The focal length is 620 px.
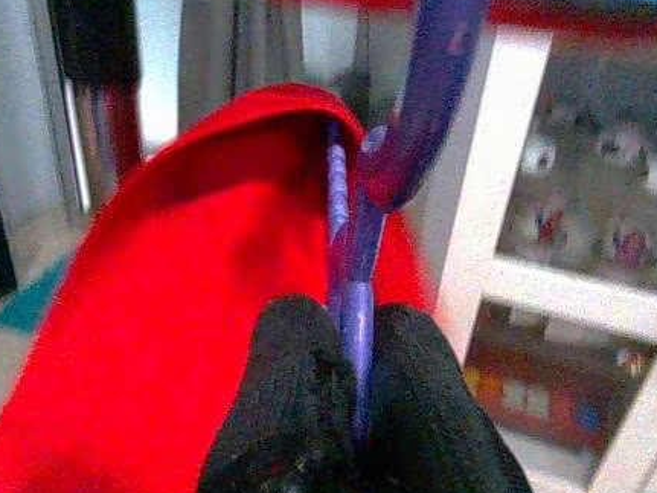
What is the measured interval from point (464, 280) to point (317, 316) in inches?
31.25

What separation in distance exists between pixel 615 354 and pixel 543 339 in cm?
9.5

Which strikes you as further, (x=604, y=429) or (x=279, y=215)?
(x=604, y=429)

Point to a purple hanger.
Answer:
(413, 96)

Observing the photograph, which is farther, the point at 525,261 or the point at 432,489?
the point at 525,261

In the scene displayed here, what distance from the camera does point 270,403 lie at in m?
0.066

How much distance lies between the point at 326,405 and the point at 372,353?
0.019 meters

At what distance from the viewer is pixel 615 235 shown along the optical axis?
803mm

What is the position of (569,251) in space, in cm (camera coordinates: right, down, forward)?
(31.4, 0.7, 82.4)

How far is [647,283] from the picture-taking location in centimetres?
79.7

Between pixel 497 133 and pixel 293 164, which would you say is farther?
pixel 497 133

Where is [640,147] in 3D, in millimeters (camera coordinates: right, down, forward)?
(365, -115, 748)

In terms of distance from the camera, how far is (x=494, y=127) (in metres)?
0.755

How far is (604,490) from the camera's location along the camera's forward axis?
94.7 centimetres

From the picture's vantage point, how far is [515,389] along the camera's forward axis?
976 mm

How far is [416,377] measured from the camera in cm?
7.3

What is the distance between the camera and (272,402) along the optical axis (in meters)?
0.066
